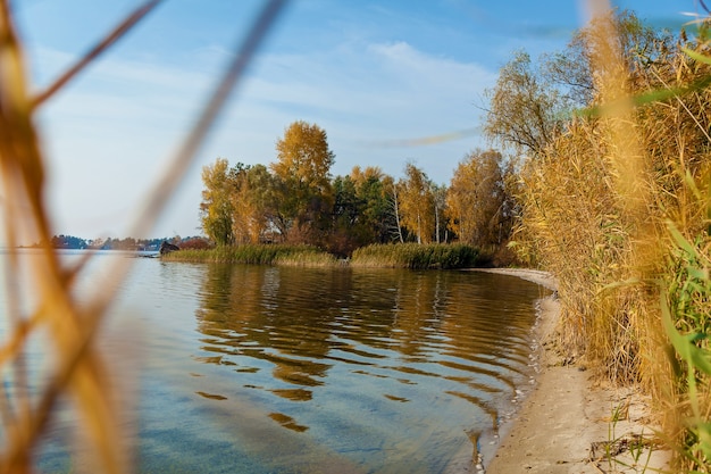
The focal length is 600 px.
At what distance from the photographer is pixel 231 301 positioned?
14141 mm

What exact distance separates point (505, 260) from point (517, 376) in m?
32.7

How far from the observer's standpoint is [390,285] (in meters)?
20.4

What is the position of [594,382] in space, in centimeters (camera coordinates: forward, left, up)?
(603, -240, -146)

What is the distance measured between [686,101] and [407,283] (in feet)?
58.8

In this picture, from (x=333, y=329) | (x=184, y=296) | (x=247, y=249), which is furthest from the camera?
(x=247, y=249)

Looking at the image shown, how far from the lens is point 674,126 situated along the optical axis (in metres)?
4.46

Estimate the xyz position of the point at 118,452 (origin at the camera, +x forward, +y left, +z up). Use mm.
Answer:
(249, 98, -89)

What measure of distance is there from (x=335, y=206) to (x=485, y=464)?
48366 millimetres

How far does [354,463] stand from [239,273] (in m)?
22.6

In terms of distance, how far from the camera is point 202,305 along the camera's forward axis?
42.8ft

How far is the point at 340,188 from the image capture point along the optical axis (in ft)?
178

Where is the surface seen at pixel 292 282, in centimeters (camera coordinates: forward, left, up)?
(2094, 219, -158)

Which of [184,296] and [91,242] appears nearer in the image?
[91,242]

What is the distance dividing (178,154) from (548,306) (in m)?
15.2

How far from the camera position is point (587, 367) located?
22.5ft

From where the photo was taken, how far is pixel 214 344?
8.30 meters

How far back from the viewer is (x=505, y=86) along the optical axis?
2425 centimetres

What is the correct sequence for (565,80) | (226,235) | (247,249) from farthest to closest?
(226,235) → (247,249) → (565,80)

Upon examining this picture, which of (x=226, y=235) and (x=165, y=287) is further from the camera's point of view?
(x=226, y=235)

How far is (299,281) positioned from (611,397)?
55.7 ft

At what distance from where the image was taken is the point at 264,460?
163 inches

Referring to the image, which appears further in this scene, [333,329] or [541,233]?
[333,329]
